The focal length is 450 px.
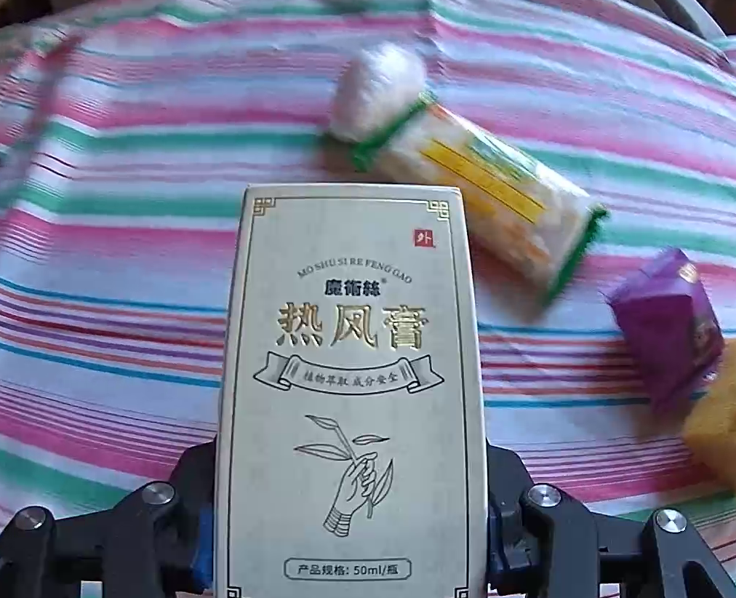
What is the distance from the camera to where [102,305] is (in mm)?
172

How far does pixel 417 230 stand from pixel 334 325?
2.9 centimetres

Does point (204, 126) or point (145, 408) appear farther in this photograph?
point (204, 126)

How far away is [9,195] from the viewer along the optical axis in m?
0.190

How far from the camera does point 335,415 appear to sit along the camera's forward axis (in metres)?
0.084

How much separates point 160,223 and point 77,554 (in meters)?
0.163

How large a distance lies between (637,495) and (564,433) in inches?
1.72

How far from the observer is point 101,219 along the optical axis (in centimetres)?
19.2

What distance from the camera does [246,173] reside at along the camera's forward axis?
0.206m

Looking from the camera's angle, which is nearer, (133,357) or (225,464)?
(225,464)

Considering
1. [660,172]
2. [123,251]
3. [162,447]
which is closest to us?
[162,447]

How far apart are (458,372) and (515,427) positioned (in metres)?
0.084

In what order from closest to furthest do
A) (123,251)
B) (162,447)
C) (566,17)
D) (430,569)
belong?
(430,569), (162,447), (123,251), (566,17)

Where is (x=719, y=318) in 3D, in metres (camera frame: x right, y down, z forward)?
(0.180, 0.011, 0.177)

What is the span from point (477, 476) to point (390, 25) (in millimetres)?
282

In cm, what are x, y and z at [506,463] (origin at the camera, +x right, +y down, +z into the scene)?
(3.1, 3.7, 9.1)

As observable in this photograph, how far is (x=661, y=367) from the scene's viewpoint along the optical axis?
0.147 metres

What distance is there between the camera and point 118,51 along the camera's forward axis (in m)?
0.248

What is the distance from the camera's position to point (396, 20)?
0.858 ft

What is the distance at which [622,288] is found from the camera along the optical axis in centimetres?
15.7

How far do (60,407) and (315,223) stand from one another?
140mm

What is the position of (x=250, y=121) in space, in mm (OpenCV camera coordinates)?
(-63, -95, 222)
